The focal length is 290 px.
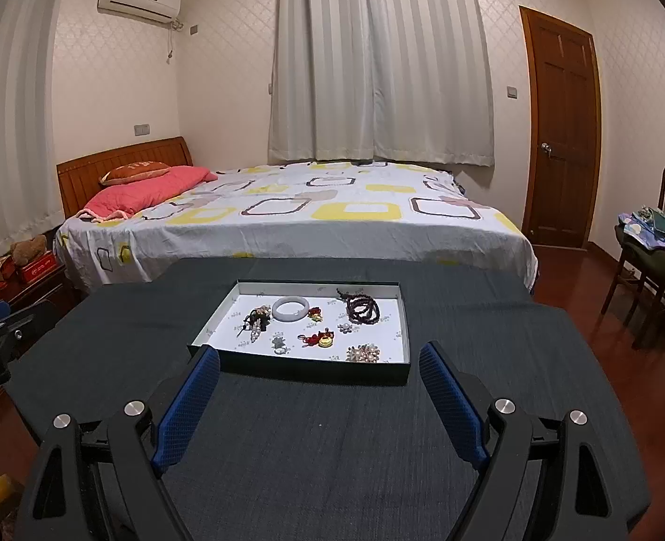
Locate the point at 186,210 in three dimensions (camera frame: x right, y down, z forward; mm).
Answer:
(-596, -248, 1064)

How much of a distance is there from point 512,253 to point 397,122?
1465 mm

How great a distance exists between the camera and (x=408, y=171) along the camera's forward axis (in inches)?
65.09

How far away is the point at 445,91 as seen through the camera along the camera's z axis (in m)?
1.619

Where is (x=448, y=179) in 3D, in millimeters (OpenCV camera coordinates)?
(732, -564, 1646)

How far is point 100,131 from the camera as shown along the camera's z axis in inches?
50.51

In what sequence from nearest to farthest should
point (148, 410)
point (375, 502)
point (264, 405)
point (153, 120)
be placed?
point (148, 410), point (375, 502), point (264, 405), point (153, 120)

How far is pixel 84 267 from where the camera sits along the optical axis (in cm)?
99.0

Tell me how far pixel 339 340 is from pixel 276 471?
23.4cm

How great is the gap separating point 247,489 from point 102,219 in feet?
4.647

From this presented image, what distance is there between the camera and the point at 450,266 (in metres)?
0.686

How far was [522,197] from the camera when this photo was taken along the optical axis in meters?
1.905

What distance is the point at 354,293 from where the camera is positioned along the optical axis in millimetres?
546

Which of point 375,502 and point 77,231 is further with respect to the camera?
point 77,231

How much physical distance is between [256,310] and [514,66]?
2.412 metres

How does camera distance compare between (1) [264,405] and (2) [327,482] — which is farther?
(1) [264,405]

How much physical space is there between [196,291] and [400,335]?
1.466 ft

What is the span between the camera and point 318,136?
1916mm

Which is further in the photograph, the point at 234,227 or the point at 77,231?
the point at 77,231

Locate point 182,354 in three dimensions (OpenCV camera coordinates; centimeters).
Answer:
(-24.8, 14.0, 41.9)

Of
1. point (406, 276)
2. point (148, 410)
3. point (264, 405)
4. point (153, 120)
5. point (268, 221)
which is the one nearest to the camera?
point (148, 410)

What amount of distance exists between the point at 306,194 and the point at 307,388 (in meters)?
0.883

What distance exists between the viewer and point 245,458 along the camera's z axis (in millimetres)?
266
